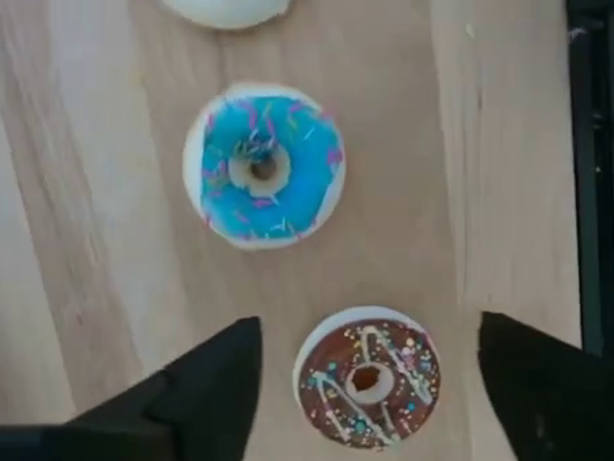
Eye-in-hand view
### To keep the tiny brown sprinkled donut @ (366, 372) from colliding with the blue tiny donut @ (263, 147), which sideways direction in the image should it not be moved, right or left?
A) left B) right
A

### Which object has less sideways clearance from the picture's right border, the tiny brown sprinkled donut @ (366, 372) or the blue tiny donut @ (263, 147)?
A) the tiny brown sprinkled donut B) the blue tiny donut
A

